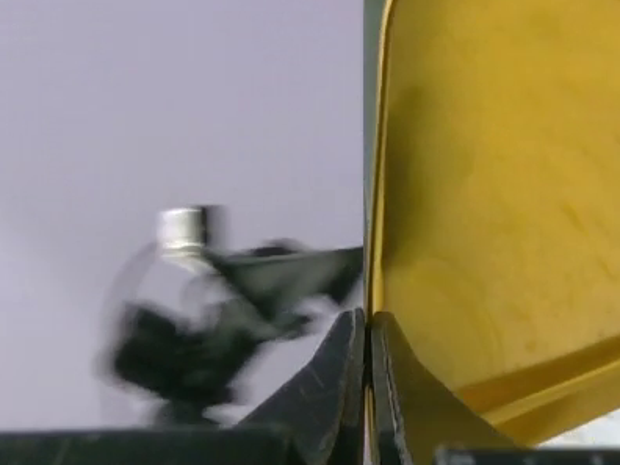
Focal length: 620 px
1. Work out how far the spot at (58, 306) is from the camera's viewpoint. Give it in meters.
0.824 meters
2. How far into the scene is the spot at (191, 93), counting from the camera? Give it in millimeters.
862 millimeters
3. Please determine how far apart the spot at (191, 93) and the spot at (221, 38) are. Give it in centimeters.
8.8 centimeters
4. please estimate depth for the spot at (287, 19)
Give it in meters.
0.900 meters
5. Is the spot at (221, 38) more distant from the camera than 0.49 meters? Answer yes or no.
yes
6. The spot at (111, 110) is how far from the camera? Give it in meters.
0.832 meters
